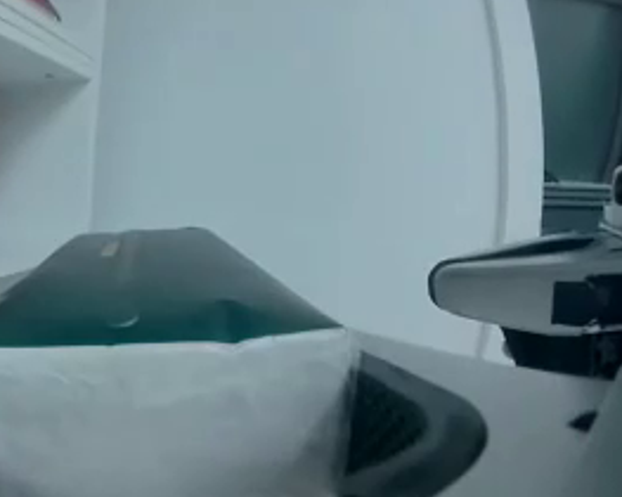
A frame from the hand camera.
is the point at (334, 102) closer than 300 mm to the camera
no
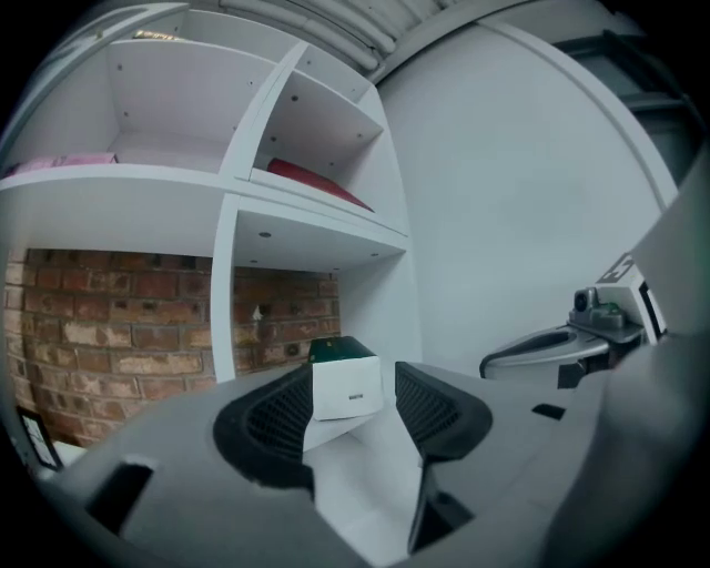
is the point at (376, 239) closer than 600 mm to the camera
yes
